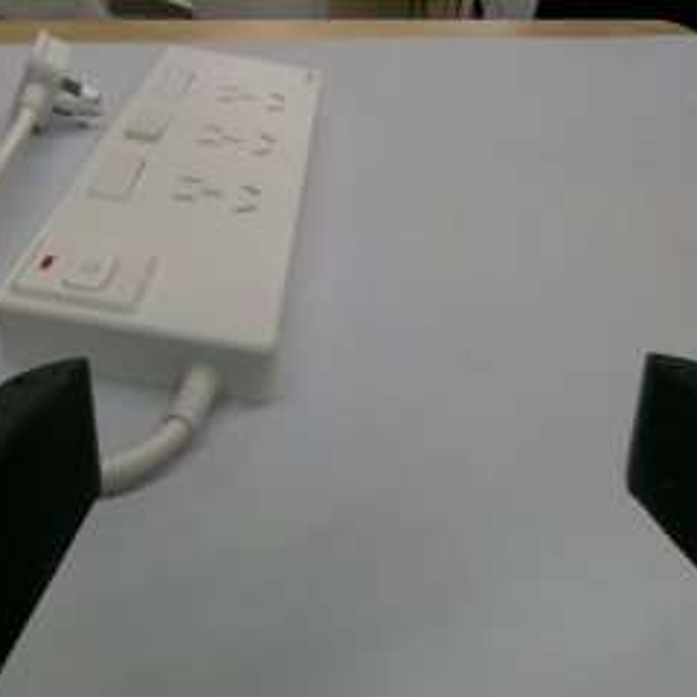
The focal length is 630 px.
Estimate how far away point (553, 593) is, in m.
0.170
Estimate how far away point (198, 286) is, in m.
0.203
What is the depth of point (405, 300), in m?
0.250
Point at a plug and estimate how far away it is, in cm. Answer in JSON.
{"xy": [45, 79], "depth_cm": 28.0}
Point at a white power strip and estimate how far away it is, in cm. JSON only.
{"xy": [143, 286], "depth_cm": 19.7}
